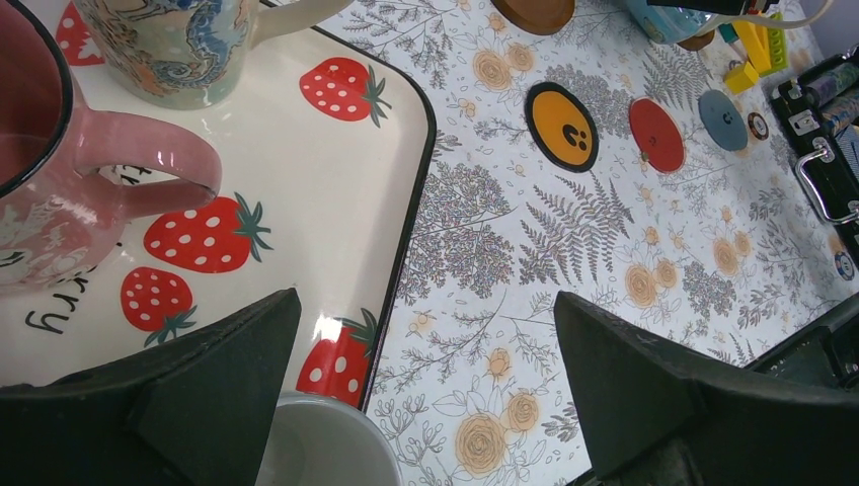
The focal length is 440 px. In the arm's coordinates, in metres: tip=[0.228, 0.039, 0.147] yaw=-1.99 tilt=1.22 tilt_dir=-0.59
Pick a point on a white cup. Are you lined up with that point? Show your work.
White cup: at (326, 446)
Spot straight below the gripper: (336, 339)
Error right in the image ≈ -0.012 m
Error up in the image ≈ -0.054 m
Image right, in the arm's axes = (cos(yaw), sin(yaw)) = (cos(-1.99), sin(-1.99)) = (-0.407, -0.913)
Image up, in the arm's axes = (-sin(yaw), cos(yaw)) = (0.913, -0.407)
Move = error right × image right + error up × image up = -0.012 × (-0.407, -0.913) + (-0.054) × (0.913, -0.407) = (-0.044, 0.033) m
Goal = tip + move = (0.228, 0.039) + (-0.044, 0.033) = (0.184, 0.072) m
Distance to move = √((-0.044)² + 0.033²) = 0.055 m
Lined up (within 0.02 m)? 0.055 ≥ 0.02, so no
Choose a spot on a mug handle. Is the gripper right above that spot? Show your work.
Mug handle: at (127, 139)
Spot straight below the gripper: (336, 339)
Error right in the image ≈ -0.099 m
Error up in the image ≈ 0.051 m
Image right, in the arm's axes = (cos(yaw), sin(yaw)) = (cos(-1.99), sin(-1.99)) = (-0.407, -0.913)
Image up, in the arm's axes = (-sin(yaw), cos(yaw)) = (0.913, -0.407)
Move = error right × image right + error up × image up = -0.099 × (-0.407, -0.913) + 0.051 × (0.913, -0.407) = (0.087, 0.070) m
Goal = tip + move = (0.228, 0.039) + (0.087, 0.070) = (0.315, 0.109) m
Distance to move = √(0.087² + 0.070²) = 0.112 m
Lined up (within 0.02 m)? 0.112 ≥ 0.02, so no
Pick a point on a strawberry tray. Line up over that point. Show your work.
Strawberry tray: at (326, 166)
Spot straight below the gripper: (336, 339)
Error right in the image ≈ -0.015 m
Error up in the image ≈ 0.112 m
Image right, in the arm's axes = (cos(yaw), sin(yaw)) = (cos(-1.99), sin(-1.99)) = (-0.407, -0.913)
Image up, in the arm's axes = (-sin(yaw), cos(yaw)) = (0.913, -0.407)
Move = error right × image right + error up × image up = -0.015 × (-0.407, -0.913) + 0.112 × (0.913, -0.407) = (0.108, -0.032) m
Goal = tip + move = (0.228, 0.039) + (0.108, -0.032) = (0.336, 0.007) m
Distance to move = √(0.108² + (-0.032)²) = 0.113 m
Lined up before moving (within 0.02 m)? 0.113 ≥ 0.02, so no
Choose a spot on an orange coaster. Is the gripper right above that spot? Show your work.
Orange coaster: at (657, 137)
Spot straight below the gripper: (336, 339)
Error right in the image ≈ 0.334 m
Error up in the image ≈ 0.229 m
Image right, in the arm's axes = (cos(yaw), sin(yaw)) = (cos(-1.99), sin(-1.99)) = (-0.407, -0.913)
Image up, in the arm's axes = (-sin(yaw), cos(yaw)) = (0.913, -0.407)
Move = error right × image right + error up × image up = 0.334 × (-0.407, -0.913) + 0.229 × (0.913, -0.407) = (0.073, -0.398) m
Goal = tip + move = (0.228, 0.039) + (0.073, -0.398) = (0.301, -0.359) m
Distance to move = √(0.073² + (-0.398)²) = 0.405 m
Lined up (within 0.02 m)? 0.405 ≥ 0.02, so no
